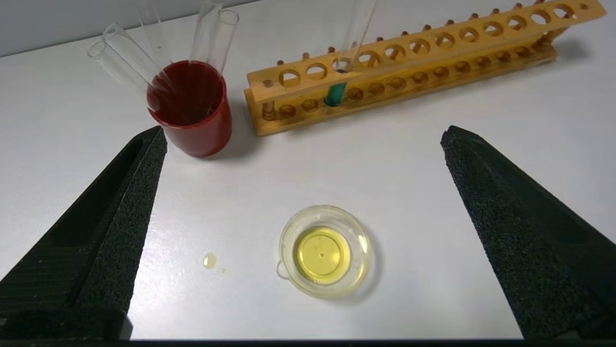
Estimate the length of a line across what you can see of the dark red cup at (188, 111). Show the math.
True span ≈ 11.0 cm
Edges: (180, 61), (197, 156)
Apparent span = √((197 − 180)² + (156 − 61)²) = 97 px
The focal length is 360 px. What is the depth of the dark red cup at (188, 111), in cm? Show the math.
Depth = focal length × true span ÷ apparent span = 360 × 11.0 ÷ 97 = 40.8 cm
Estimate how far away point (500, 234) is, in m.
0.092
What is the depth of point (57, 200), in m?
0.416
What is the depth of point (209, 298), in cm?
36.9
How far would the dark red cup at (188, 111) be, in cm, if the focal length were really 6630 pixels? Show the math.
Depth = focal length × true span ÷ apparent span = 6630 × 11.0 ÷ 97 = 751.9 cm
